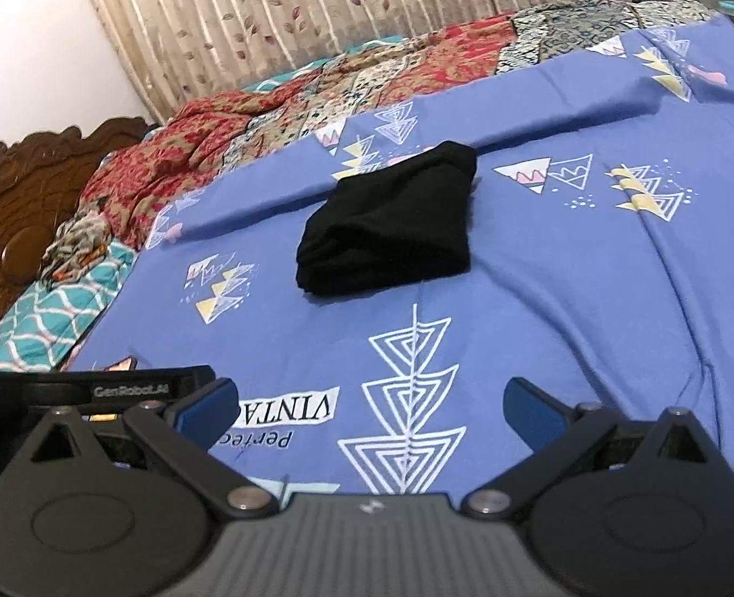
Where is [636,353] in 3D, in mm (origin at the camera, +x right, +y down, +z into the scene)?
(191, 41, 241)

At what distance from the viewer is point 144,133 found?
4.593 feet

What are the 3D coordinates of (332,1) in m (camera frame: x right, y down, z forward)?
(-0.121, -0.999, 1.104)

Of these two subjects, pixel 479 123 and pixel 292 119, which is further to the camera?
pixel 292 119

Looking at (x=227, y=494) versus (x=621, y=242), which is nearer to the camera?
(x=227, y=494)

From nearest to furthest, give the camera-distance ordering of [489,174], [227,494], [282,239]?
[227,494]
[489,174]
[282,239]

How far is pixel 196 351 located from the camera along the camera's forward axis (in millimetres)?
486

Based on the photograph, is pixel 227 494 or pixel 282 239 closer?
pixel 227 494

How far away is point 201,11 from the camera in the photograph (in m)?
1.164

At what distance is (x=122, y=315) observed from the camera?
0.694m

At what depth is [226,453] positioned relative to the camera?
1.113 feet

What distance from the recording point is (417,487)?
25.1 cm

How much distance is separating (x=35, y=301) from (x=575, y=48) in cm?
129.7

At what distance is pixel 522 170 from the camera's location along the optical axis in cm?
50.0

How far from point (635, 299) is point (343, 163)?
0.552 meters

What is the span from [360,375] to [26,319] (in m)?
0.826

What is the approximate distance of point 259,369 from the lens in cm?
42.1

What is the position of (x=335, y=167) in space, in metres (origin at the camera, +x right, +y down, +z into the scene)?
(-0.057, -0.232, 0.696)

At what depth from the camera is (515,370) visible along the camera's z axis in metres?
0.284

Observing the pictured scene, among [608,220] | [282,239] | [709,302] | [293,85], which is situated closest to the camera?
[709,302]

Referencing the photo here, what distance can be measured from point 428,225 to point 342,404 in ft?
0.630

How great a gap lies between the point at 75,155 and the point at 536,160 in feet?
4.647

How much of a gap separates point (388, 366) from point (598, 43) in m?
0.690
